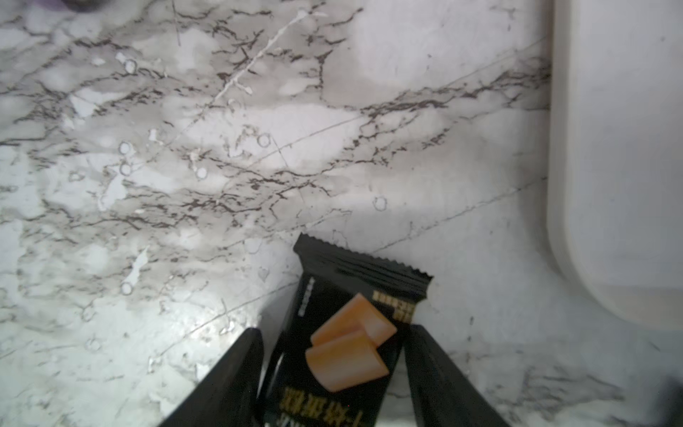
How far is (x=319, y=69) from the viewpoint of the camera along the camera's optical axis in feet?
0.332

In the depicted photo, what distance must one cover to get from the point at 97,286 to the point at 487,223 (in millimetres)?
169

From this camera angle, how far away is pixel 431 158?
0.099 m

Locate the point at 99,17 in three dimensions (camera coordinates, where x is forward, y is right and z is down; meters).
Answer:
(0.105, -0.103, -0.078)

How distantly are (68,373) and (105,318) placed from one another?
2.8 cm

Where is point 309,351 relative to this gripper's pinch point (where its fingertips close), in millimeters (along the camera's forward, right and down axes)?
(-16, -8, -6)

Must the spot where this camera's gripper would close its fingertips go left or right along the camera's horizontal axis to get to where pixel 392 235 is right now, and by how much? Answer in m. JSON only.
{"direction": "right", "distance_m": 0.025}

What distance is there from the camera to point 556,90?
9.2 cm

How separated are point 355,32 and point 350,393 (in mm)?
128

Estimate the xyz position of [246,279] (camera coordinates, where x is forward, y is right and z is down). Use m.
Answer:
(0.102, -0.037, 0.029)

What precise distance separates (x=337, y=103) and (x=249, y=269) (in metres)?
0.076

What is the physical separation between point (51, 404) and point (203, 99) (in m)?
0.141

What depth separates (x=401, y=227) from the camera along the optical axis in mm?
100

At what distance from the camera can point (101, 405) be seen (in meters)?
0.104

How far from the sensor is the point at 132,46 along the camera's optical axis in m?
0.105

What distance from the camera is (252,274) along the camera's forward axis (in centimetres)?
10.2

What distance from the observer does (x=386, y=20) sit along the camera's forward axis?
0.099 metres

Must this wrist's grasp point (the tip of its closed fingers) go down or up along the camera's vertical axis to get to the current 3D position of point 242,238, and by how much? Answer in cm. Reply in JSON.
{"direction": "up", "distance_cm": 3.8}

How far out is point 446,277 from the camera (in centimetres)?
9.9

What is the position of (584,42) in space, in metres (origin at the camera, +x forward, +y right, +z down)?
(0.090, 0.096, -0.058)

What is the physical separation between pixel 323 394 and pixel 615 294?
0.373 ft

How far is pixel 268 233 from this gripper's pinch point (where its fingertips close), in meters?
0.049
